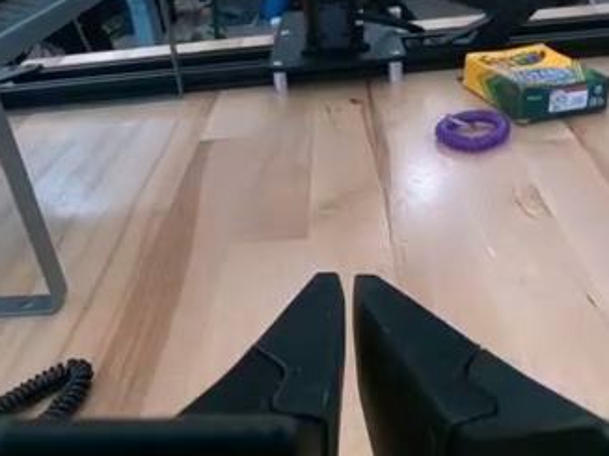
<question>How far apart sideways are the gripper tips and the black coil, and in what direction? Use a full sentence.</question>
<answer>In the left-right direction, the black coil is displaced from the claw by 10.9 centimetres to the left.</answer>
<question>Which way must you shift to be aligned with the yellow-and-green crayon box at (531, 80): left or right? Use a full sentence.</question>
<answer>To line up with the yellow-and-green crayon box at (531, 80), the gripper must shift right.</answer>
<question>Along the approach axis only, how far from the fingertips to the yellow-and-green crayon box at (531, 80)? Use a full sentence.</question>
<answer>The yellow-and-green crayon box at (531, 80) lies ahead of the gripper tips, along the gripper axis, by 35.4 centimetres.</answer>
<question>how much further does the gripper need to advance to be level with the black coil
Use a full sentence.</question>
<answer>The remaining forward travel before the fingers are even with the black coil is 12.2 centimetres.</answer>
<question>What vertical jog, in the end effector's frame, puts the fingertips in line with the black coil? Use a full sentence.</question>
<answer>Looking through the wrist camera, the vertical separation between the gripper's forward line and the black coil is 10.7 centimetres down.</answer>
